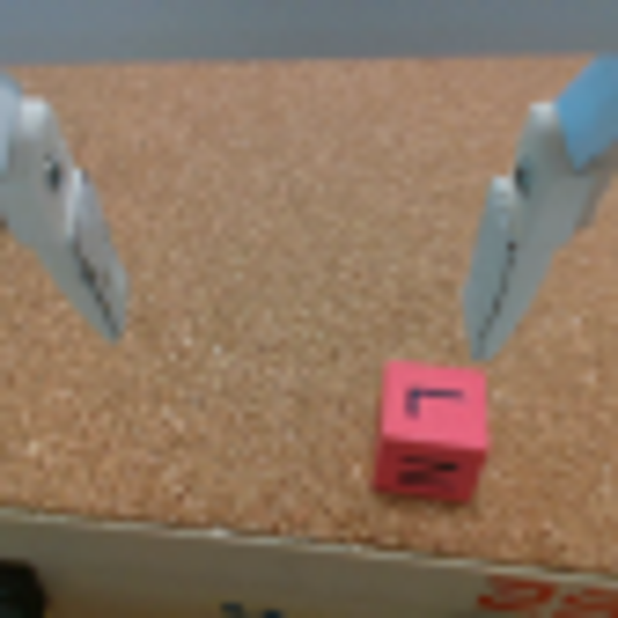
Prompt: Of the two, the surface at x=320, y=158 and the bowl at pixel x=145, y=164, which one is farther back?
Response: Not in this picture.

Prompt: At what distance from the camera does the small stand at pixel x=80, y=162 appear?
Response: No small stand in this image.

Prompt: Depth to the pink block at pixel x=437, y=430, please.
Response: 10.2 in.

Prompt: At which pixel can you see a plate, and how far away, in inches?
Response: Not found.

